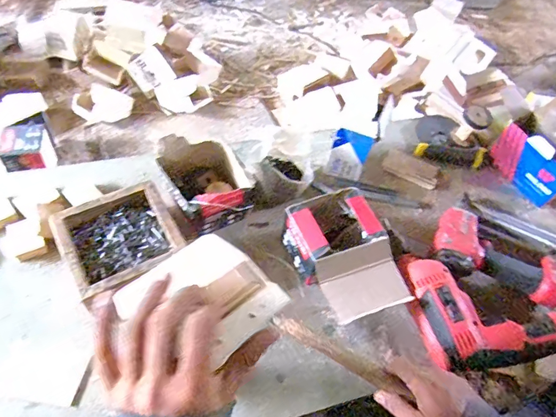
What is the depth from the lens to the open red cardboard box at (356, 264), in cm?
60.0
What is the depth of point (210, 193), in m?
0.610
